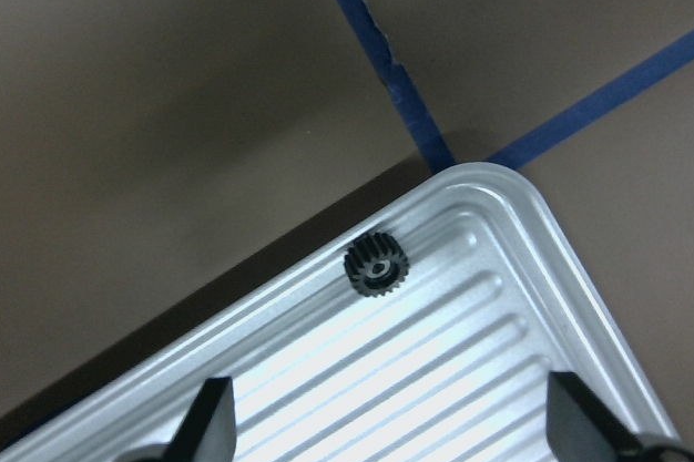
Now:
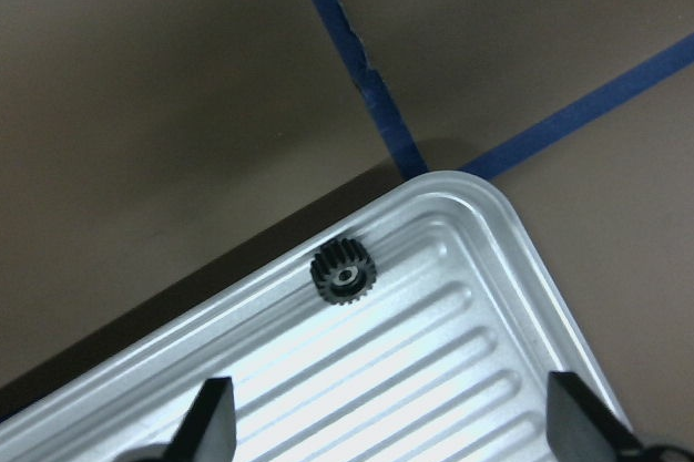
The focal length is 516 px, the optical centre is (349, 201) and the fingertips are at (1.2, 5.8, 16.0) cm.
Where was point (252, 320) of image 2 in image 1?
[289, 313]
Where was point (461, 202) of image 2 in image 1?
[489, 192]
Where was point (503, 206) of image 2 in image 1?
[532, 195]
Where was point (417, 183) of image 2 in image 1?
[446, 175]
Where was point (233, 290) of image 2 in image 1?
[269, 286]
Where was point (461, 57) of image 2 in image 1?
[484, 48]
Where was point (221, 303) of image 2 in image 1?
[257, 298]
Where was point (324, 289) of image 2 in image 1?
[358, 282]
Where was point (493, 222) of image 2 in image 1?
[522, 210]
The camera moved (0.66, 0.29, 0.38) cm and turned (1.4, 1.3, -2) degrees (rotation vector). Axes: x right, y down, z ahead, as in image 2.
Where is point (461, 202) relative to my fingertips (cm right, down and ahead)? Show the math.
In image 1: (489, 192)
Lens distortion: small
Without the rotation = (489, 192) rotated by (-1.4, -1.3, 2) degrees = (477, 209)
Parallax in x = 477 - 461 = 16 px
Pixels from centre = 477 - 349 = 128 px
Depth = (focal length · move right - pixels from centre · move ahead) / parallax = (516 · 0.66 - 128 · 0.38) / 16 = (340.56 - 48.64) / 16 = 291.92 / 16 = 18.2 cm
Right of the camera = (x - centre x) · depth / focal length = (461 - 349) · 18.2 / 516 = 4.0 cm
Down from the camera = (y - centre y) · depth / focal length = (202 - 201) · 18.2 / 516 = 0.0 cm
Offset = (right, down, depth) - fingertips = (4.0, 0.0, 18.2) - (1.2, 5.8, 16.0) = (2.8, -5.8, 2.2) cm
Is that point where the fingertips would close? no
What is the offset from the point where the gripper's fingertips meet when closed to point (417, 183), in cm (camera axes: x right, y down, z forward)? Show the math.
In image 1: (446, 175)
Lens distortion: small
Without the rotation = (446, 175) rotated by (-1.4, -1.3, 2) degrees = (434, 191)
Parallax in x = 434 - 417 = 17 px
Pixels from centre = 434 - 349 = 85 px
Depth = (focal length · move right - pixels from centre · move ahead) / parallax = (516 · 0.66 - 85 · 0.38) / 17 = (340.56 - 32.3) / 17 = 308.26 / 17 = 18.1 cm
Right of the camera = (x - centre x) · depth / focal length = (417 - 349) · 18.1 / 516 = 2.4 cm
Down from the camera = (y - centre y) · depth / focal length = (183 - 201) · 18.1 / 516 = -0.6 cm
Offset = (right, down, depth) - fingertips = (2.4, -0.6, 18.1) - (1.2, 5.8, 16.0) = (1.2, -6.4, 2.1) cm
Is that point where the fingertips would close? no
